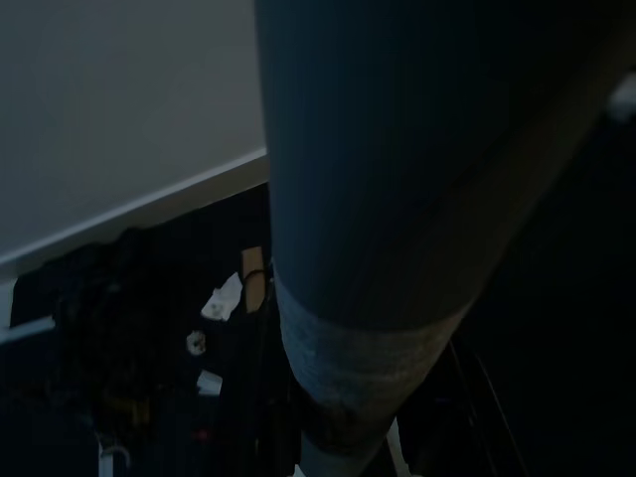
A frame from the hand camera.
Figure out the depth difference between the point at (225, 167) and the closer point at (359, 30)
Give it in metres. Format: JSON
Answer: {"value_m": 0.843}
